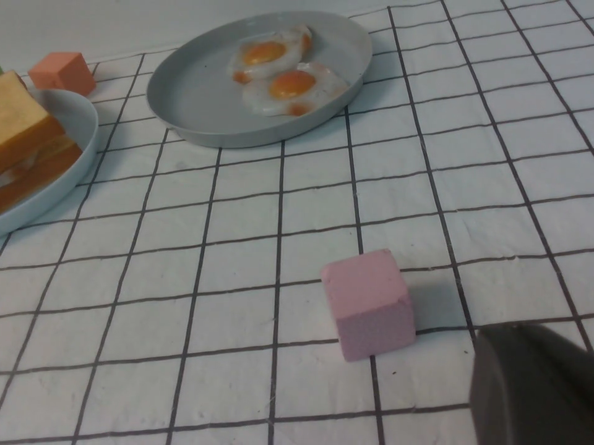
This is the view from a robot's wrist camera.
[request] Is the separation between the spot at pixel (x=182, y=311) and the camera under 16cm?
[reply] Nope.
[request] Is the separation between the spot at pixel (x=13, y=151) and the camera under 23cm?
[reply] Nope.
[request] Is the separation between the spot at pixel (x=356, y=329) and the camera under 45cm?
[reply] Yep.
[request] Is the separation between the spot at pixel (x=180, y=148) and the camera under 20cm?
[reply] Nope.
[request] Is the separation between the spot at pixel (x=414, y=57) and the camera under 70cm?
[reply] Yep.
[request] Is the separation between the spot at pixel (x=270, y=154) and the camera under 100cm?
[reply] Yep.
